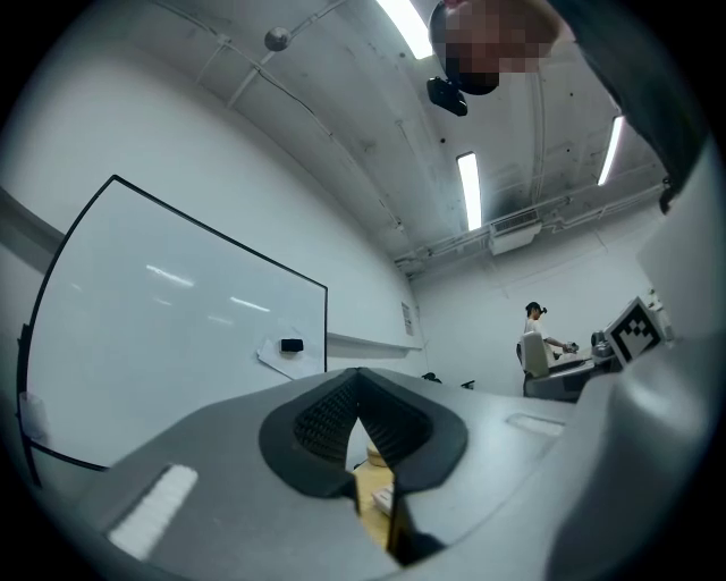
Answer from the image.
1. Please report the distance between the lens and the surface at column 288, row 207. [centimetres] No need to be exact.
around 128 cm
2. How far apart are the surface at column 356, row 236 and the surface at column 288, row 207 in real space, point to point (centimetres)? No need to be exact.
around 108 cm
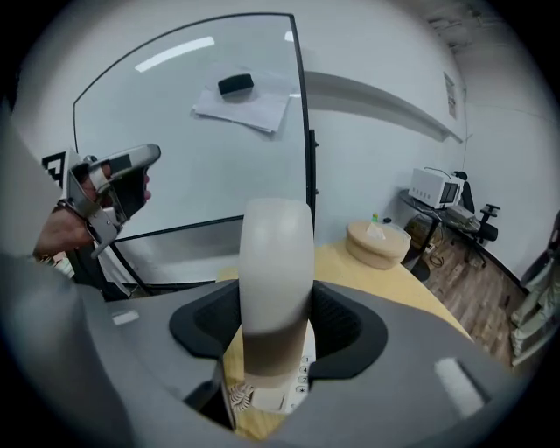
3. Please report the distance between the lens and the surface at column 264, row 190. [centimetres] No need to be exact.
around 52 cm
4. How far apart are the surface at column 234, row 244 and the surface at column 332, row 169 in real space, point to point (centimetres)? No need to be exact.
around 88 cm
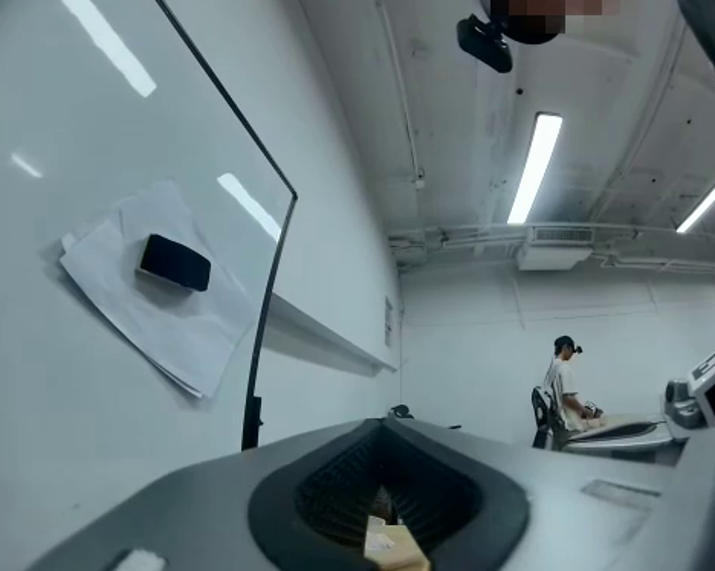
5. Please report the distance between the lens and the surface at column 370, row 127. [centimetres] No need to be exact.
around 183 cm
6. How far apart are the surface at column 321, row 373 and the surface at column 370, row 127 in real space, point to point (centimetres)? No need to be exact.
around 200 cm
